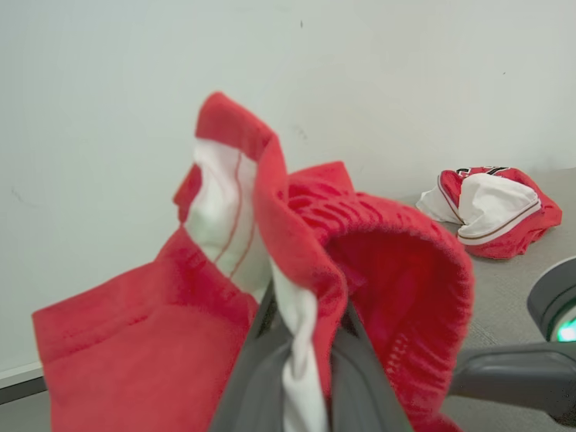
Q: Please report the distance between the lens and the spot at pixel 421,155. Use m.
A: The camera is 0.880 metres from the spot at pixel 421,155.
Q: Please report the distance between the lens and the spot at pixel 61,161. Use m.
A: The camera is 0.518 metres from the spot at pixel 61,161.
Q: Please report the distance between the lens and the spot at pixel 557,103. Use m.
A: The camera is 1.070 metres from the spot at pixel 557,103.
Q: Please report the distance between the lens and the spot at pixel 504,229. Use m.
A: The camera is 0.506 metres from the spot at pixel 504,229.
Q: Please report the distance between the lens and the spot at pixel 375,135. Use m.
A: The camera is 0.782 metres from the spot at pixel 375,135.
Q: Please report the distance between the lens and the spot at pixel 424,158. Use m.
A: The camera is 0.888 metres from the spot at pixel 424,158.
